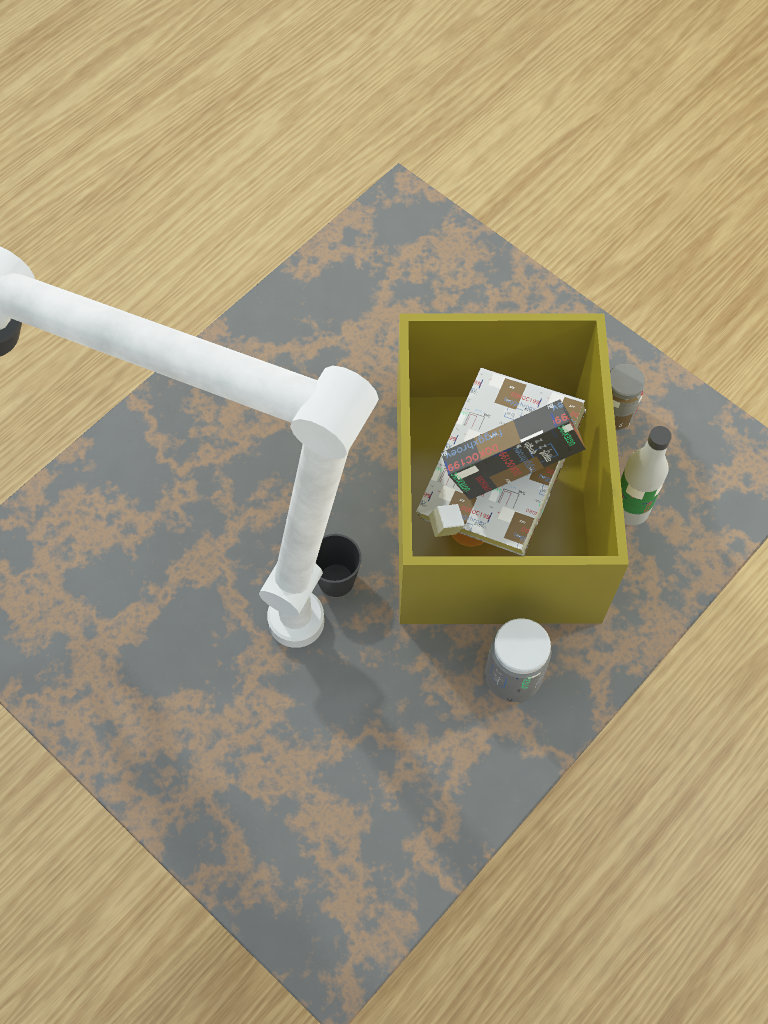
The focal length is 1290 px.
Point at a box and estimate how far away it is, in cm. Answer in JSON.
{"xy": [513, 450], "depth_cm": 173.5}
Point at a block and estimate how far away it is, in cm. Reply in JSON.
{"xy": [446, 520], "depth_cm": 178.3}
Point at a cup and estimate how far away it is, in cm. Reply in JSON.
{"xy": [338, 564], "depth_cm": 194.3}
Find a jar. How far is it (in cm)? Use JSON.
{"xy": [626, 393], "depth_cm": 195.8}
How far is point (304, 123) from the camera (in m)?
3.521
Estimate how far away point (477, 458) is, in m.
1.741
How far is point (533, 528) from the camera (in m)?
1.821
